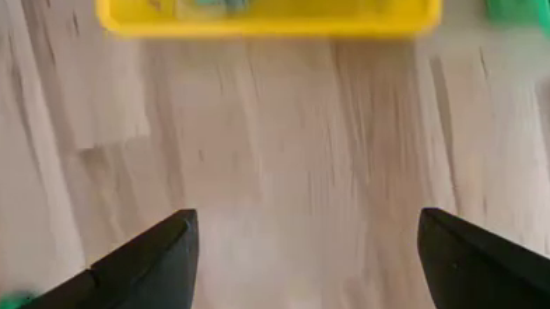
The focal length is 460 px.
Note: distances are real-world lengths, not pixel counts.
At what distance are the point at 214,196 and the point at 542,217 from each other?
0.154 meters

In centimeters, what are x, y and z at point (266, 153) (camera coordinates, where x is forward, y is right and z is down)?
(20.8, -0.4, -0.1)

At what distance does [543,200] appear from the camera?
213 millimetres

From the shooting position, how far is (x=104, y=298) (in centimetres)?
6.5

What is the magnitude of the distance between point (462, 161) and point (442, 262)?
0.424ft

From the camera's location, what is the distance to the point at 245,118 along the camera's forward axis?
0.679ft

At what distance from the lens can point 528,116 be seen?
0.210 metres

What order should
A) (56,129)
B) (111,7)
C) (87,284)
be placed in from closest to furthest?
(87,284)
(111,7)
(56,129)

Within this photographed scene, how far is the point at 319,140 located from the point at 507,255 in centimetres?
13.2

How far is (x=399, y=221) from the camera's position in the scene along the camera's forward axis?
21.2cm

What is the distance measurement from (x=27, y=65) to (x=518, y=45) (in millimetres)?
224

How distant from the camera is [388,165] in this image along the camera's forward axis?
0.210 meters

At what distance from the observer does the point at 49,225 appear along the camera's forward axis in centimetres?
20.8

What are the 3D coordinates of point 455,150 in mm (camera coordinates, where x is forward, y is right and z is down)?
(211, 83, -2)

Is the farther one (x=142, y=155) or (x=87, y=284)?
(x=142, y=155)

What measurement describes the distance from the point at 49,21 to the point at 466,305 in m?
0.200

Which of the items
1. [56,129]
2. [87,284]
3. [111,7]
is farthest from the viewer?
[56,129]

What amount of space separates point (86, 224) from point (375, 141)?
138mm

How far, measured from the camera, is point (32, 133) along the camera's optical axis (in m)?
0.205

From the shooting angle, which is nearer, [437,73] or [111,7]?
[111,7]

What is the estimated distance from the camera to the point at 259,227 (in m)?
0.211

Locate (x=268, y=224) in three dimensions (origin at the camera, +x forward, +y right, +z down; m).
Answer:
(0.211, -0.003, 0.032)
